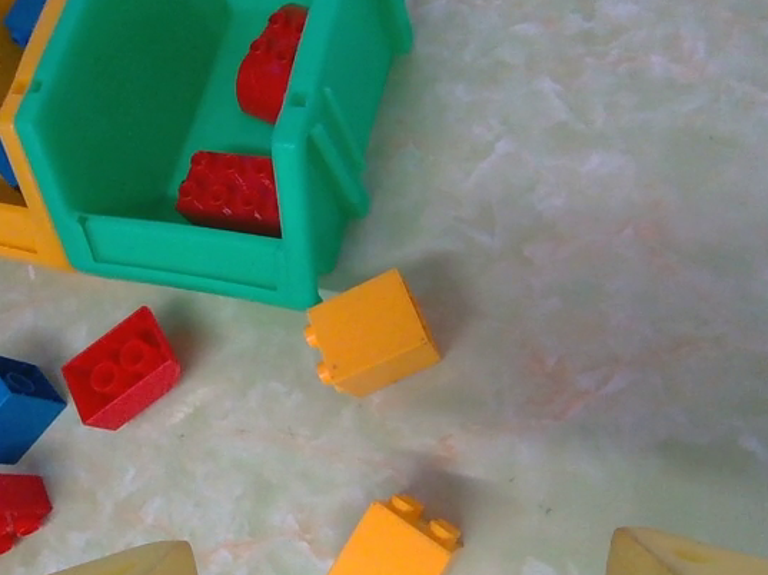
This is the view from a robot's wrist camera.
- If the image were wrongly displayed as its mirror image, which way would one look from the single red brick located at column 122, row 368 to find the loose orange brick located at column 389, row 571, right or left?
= left
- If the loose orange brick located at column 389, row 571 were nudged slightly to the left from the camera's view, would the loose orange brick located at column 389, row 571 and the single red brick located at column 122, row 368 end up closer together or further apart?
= closer together
